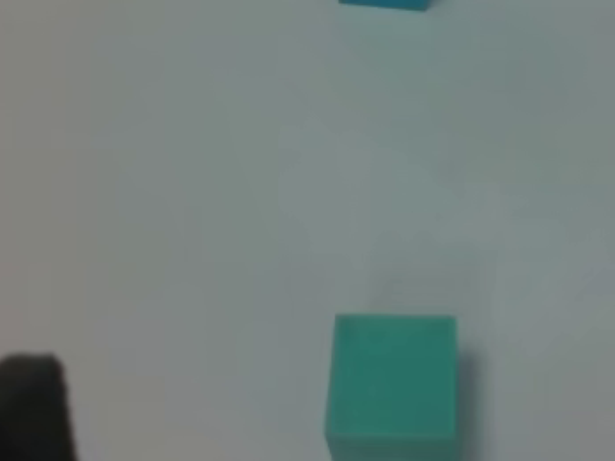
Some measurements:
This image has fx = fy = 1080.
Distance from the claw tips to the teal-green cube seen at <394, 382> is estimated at 7.9 inches.
